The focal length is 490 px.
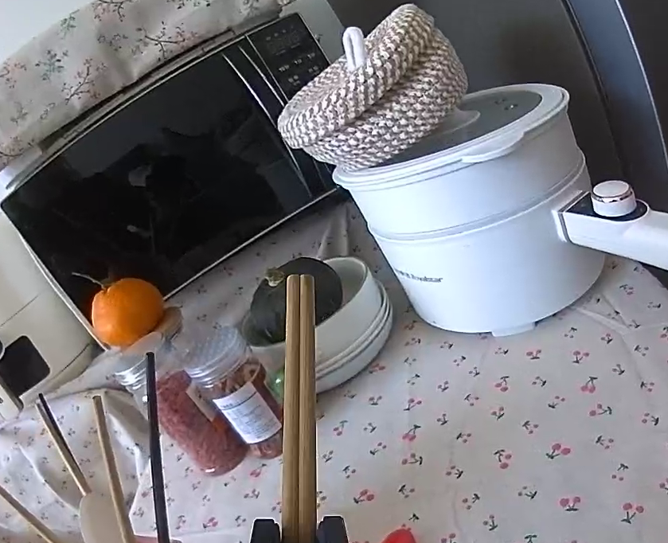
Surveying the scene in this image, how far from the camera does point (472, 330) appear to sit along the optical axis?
434 mm

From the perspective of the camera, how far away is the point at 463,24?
583mm

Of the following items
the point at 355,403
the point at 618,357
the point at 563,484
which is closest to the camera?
the point at 563,484

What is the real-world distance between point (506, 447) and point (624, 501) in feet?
0.330

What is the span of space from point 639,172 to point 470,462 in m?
0.374

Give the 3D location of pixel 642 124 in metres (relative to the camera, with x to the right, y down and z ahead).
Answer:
(0.312, -0.174, 0.422)

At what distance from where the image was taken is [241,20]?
543 millimetres

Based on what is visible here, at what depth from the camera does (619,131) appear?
45.8 cm

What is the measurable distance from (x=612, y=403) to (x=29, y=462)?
2.411 ft

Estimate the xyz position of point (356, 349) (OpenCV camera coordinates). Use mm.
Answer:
(21, 74, 458)

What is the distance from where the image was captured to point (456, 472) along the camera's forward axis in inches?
12.71

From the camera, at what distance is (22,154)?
495 millimetres

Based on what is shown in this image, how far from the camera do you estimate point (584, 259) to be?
15.55 inches

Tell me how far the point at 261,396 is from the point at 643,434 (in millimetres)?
309

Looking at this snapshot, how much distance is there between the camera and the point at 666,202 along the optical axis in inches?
17.43

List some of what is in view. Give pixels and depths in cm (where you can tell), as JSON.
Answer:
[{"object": "cherry-print tablecloth", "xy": [617, 486], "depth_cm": 25.0}, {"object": "black chopstick", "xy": [155, 438]}, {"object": "white spoon", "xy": [107, 525], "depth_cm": 25.6}, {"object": "white pot", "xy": [474, 223], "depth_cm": 37.3}]

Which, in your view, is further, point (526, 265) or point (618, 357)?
point (526, 265)

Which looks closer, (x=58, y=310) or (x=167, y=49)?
(x=167, y=49)
